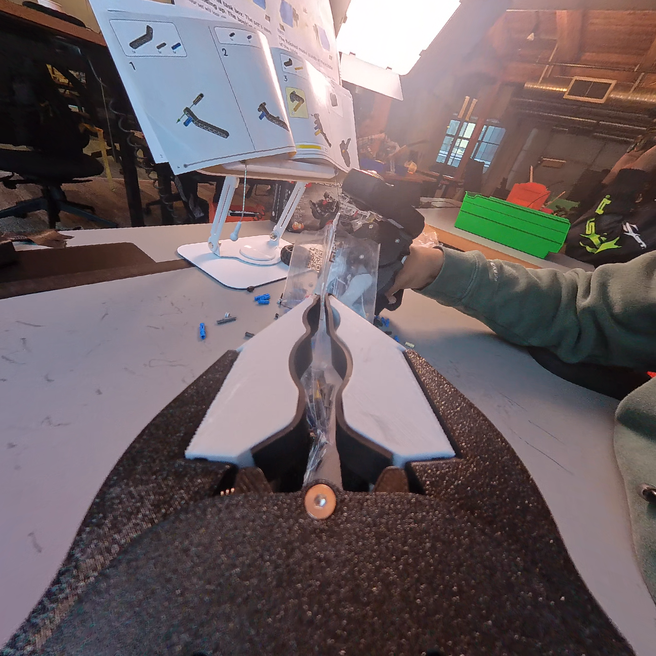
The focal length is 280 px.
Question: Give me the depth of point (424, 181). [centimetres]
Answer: 395.8 cm.

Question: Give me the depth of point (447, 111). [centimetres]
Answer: 463.2 cm.

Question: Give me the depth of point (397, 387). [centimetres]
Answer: 8.2 cm.

